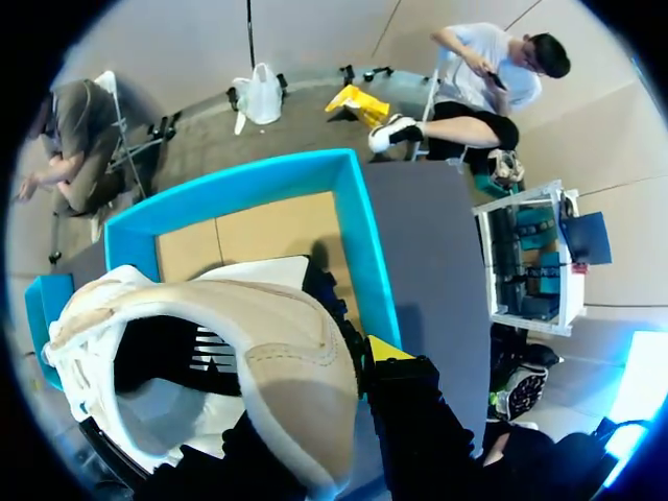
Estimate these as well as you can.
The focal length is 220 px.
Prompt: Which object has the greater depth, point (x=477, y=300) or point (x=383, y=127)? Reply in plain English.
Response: Point (x=383, y=127) is deeper.

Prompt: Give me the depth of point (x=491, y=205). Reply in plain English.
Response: It's 1200 mm away.

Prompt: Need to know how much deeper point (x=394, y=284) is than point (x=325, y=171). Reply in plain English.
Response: Depth difference is 118 mm.

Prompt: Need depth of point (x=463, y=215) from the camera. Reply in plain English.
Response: Roughly 451 mm.

